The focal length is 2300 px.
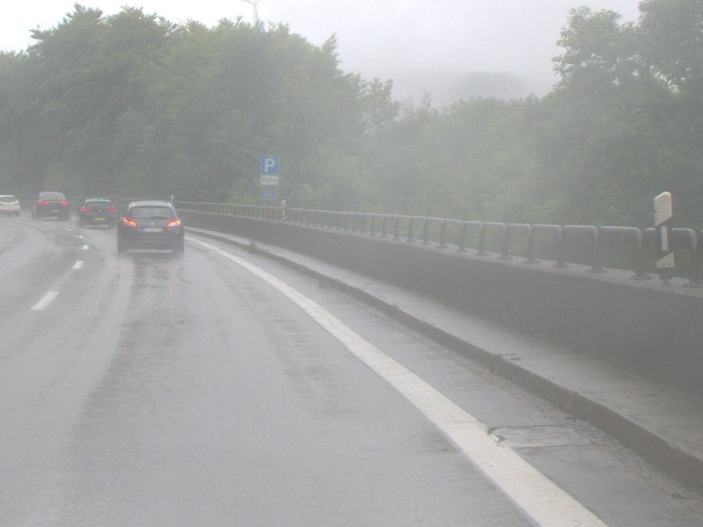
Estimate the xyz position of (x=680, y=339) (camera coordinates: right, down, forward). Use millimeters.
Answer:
(2389, 544, 16796)

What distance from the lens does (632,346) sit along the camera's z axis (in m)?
17.0

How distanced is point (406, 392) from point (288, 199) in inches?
2186

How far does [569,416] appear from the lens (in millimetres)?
16310

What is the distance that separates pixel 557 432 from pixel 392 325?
42.4ft

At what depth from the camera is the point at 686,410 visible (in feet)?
48.8

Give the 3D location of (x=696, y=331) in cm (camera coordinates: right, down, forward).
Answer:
(243, 47, 1625)

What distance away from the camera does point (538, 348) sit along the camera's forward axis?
21.2m

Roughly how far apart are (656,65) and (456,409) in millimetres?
47655

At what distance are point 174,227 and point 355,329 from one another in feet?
111

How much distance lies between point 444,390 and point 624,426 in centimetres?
381

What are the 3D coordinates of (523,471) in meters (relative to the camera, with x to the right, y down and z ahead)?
(0.95, 1.14, 12.73)

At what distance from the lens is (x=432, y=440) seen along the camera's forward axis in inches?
575

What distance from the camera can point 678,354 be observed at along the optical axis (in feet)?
54.6

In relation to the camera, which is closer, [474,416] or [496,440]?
[496,440]

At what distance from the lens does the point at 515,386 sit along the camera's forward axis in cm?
1887

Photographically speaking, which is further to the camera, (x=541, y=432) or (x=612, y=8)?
(x=612, y=8)

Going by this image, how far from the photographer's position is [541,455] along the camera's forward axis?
13794 mm

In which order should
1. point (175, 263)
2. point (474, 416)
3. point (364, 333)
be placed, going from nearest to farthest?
1. point (474, 416)
2. point (364, 333)
3. point (175, 263)

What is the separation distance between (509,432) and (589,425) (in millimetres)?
623

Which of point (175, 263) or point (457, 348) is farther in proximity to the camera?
point (175, 263)

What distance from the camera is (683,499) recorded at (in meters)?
11.6

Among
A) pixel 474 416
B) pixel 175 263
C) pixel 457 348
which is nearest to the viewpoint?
pixel 474 416
